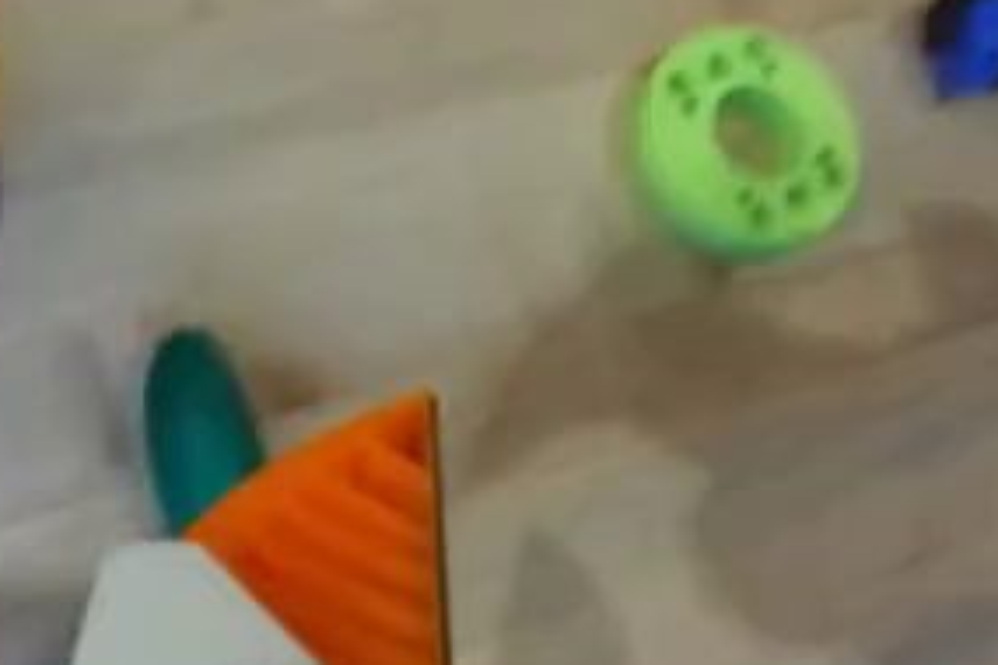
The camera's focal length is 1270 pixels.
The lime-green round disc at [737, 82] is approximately 8.8 centimetres in width.
